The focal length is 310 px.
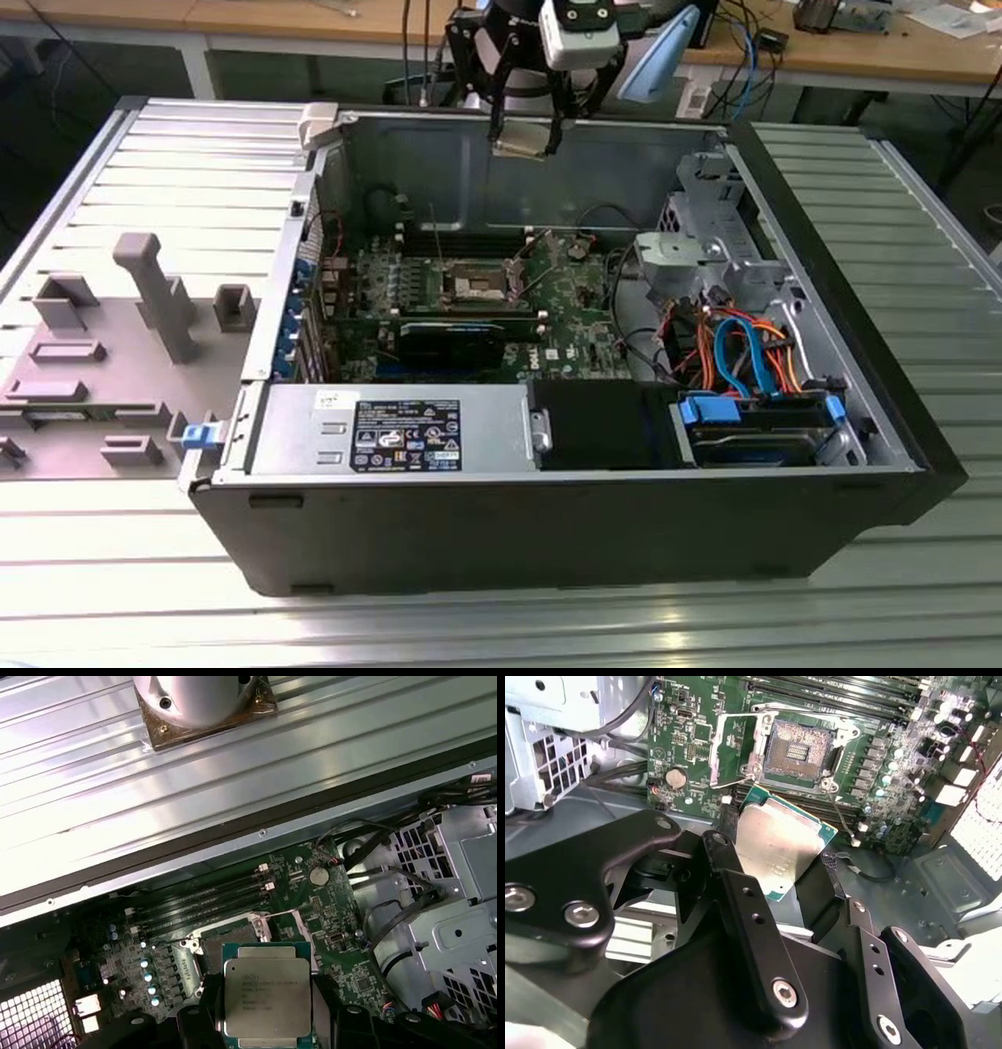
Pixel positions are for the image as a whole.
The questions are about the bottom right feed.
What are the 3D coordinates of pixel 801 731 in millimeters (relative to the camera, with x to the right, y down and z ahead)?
(45, -119, 282)

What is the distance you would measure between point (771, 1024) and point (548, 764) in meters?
0.278

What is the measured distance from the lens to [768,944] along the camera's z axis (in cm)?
7.3

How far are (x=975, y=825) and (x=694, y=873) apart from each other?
27.7cm

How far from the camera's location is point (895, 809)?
32.8 centimetres

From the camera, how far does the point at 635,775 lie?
33.1 centimetres

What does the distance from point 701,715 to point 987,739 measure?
0.839ft

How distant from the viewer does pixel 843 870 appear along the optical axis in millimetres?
325

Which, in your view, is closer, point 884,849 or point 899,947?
point 899,947

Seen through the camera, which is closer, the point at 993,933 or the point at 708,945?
the point at 708,945

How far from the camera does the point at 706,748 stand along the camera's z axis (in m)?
0.297

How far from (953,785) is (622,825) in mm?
301

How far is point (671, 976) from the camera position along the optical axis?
0.064 metres

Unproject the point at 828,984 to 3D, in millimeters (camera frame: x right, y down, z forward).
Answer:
(20, 32, 80)

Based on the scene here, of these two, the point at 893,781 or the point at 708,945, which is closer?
the point at 708,945

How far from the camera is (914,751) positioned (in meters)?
0.292

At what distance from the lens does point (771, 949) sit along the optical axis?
72mm
